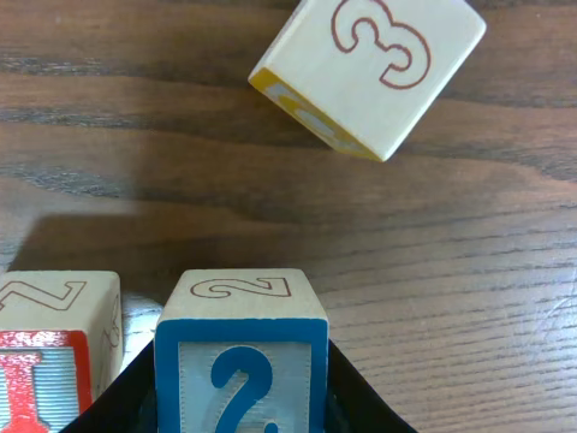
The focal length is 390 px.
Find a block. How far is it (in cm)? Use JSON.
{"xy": [241, 337], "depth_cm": 7.1}
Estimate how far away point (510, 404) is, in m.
0.128
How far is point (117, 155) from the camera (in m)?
0.097
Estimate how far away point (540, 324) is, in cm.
12.1
